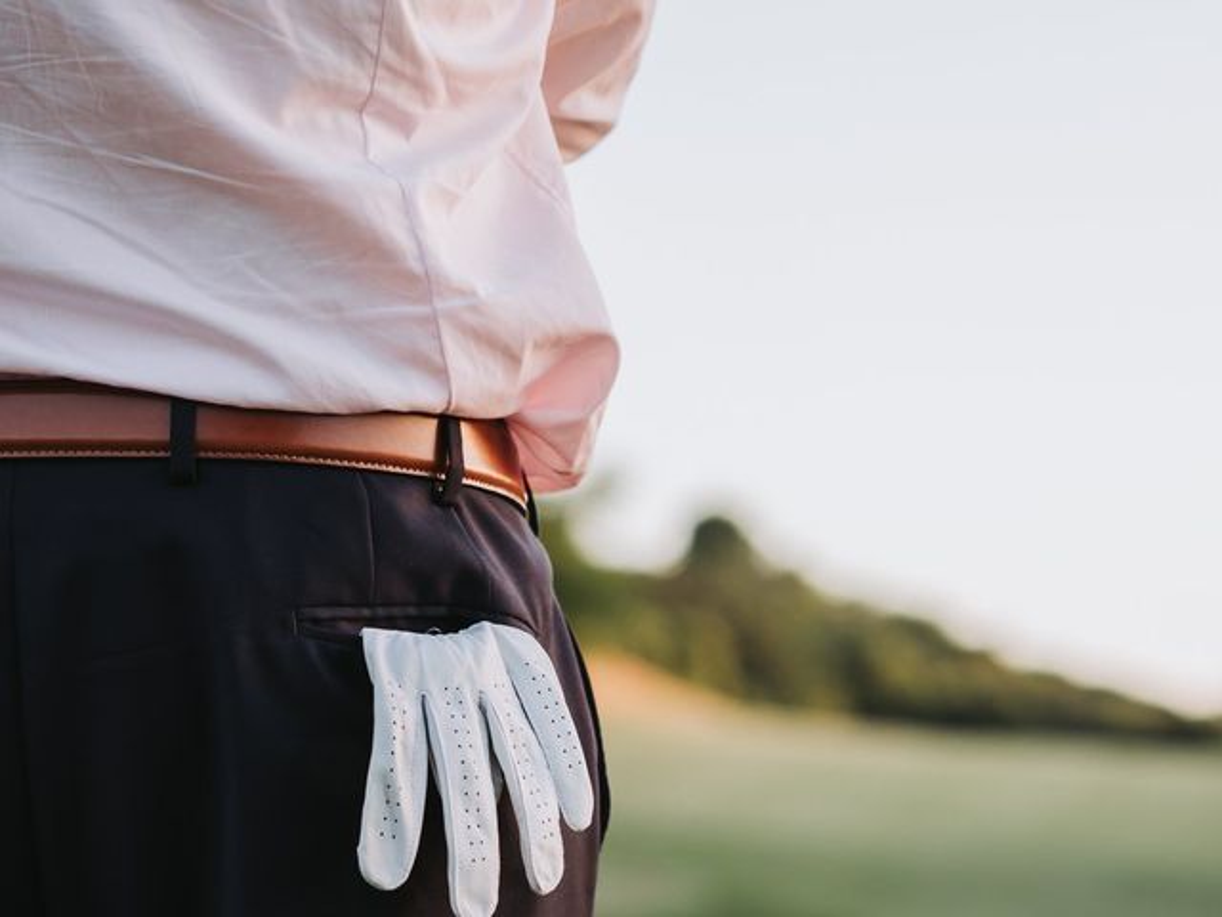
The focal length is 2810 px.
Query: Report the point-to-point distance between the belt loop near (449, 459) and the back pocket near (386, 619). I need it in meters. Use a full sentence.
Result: In the real scene, the belt loop near (449, 459) and the back pocket near (386, 619) are separated by 0.1 m, point to point.
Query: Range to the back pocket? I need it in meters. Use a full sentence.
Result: Relative to the camera, the back pocket sits at a depth of 1.4 m.
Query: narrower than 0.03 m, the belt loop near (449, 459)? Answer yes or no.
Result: Yes.
